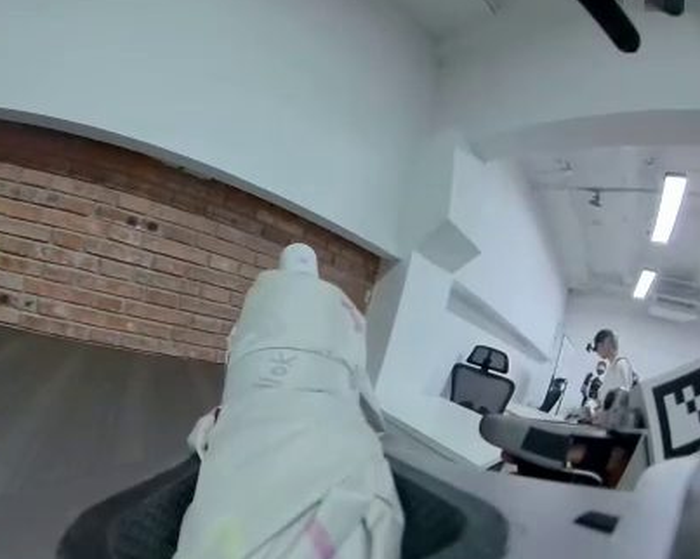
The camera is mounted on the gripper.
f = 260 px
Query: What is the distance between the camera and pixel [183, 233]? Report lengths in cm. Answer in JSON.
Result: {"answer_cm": 81.2}
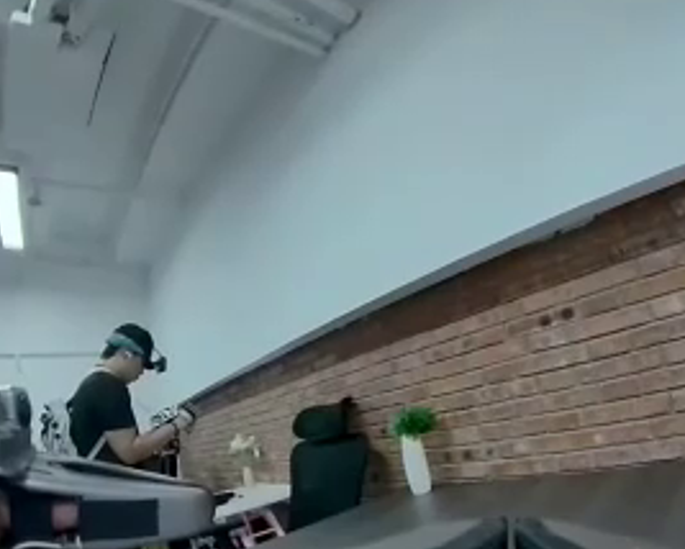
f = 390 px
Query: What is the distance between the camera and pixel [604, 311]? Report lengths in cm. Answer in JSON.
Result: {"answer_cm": 83.4}
